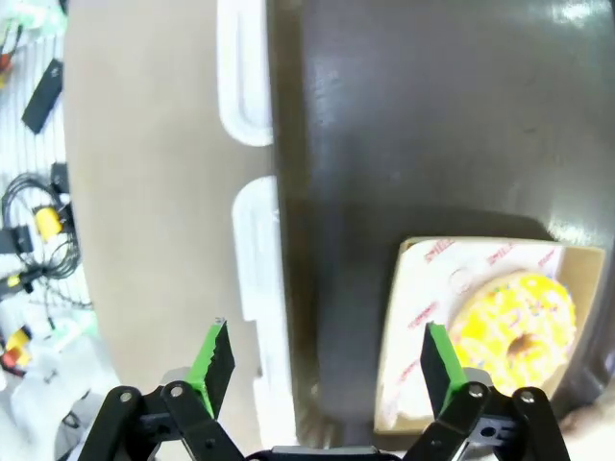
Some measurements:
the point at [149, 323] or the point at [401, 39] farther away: point at [149, 323]
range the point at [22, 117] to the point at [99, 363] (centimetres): 56
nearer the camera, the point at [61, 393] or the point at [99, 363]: point at [61, 393]
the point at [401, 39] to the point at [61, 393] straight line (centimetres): 81
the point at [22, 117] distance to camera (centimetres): 49
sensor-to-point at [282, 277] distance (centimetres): 43
